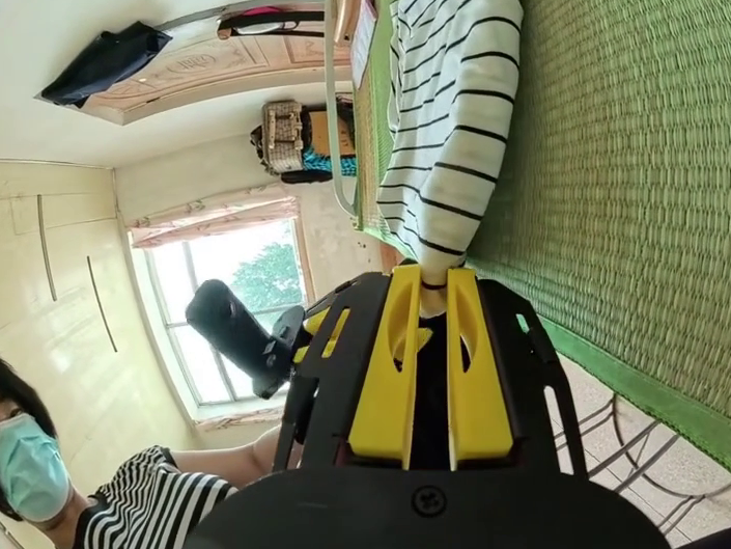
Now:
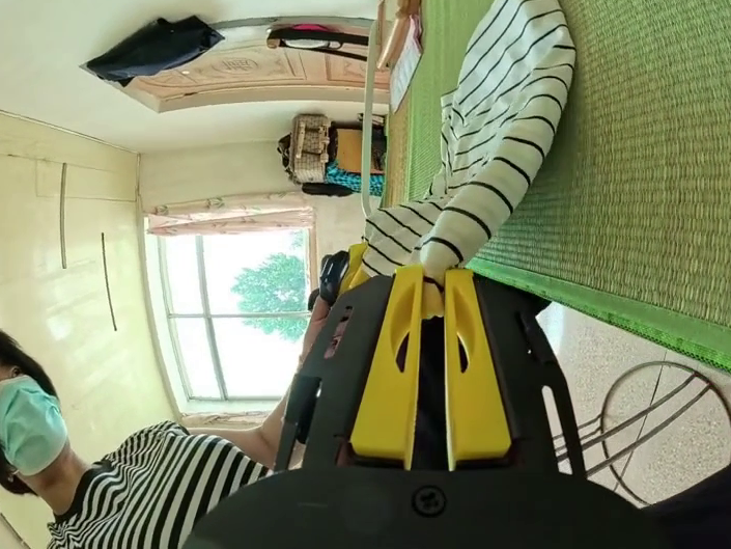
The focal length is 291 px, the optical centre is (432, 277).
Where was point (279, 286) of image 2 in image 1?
[277, 276]
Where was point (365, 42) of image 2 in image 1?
[321, 17]
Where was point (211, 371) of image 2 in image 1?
[217, 374]
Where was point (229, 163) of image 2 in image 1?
[205, 163]
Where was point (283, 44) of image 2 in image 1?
[235, 32]
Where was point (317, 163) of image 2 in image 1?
[292, 151]
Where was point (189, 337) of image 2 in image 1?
[190, 344]
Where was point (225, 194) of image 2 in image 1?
[205, 195]
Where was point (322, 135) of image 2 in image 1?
[294, 121]
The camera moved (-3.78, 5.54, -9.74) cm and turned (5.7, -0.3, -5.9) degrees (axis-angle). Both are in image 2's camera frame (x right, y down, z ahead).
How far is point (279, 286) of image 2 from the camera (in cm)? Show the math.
In image 1: (277, 276)
Lens distortion: too large to triangulate
Estimated depth ~ 339.3 cm
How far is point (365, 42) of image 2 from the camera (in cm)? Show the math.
In image 1: (321, 17)
Lens distortion: too large to triangulate
Estimated depth ~ 114.3 cm
